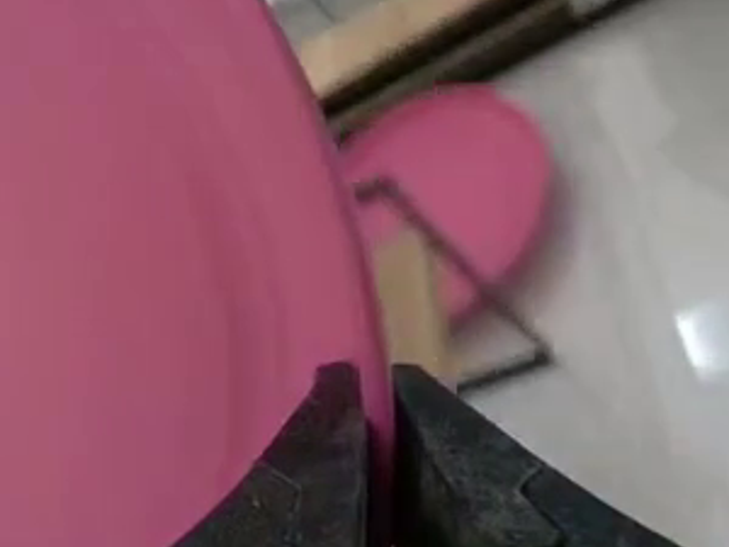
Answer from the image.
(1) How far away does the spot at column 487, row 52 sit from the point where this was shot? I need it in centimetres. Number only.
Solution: 57.9
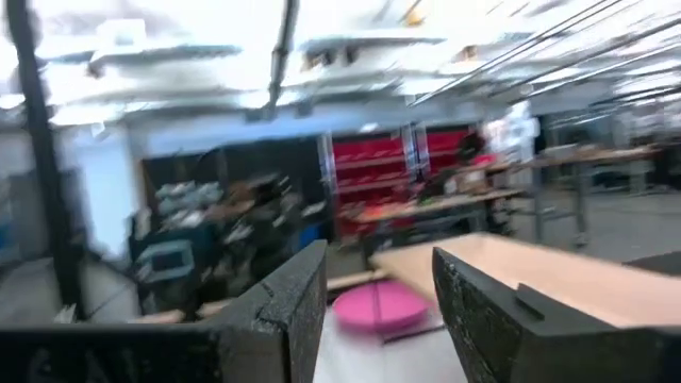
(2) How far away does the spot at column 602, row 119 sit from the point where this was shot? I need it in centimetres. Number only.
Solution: 460.1
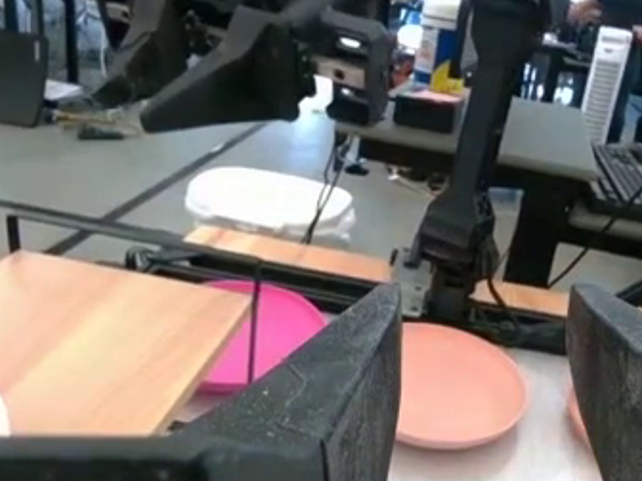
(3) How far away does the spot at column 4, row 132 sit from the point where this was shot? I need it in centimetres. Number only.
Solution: 363.8
